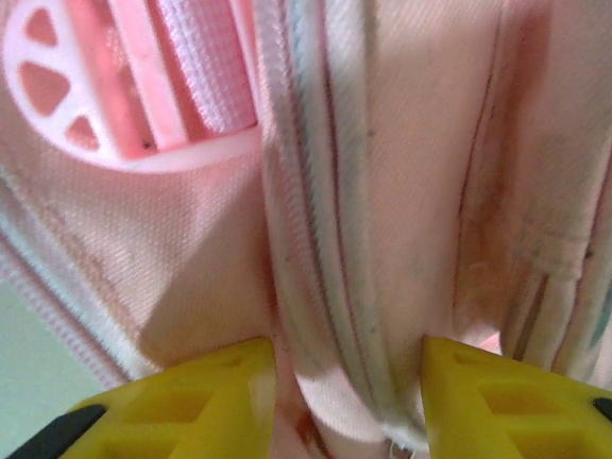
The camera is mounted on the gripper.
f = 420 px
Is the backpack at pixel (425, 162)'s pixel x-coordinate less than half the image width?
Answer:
no
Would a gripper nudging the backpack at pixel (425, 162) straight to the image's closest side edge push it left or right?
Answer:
right
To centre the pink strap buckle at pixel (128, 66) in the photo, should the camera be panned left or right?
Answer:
left
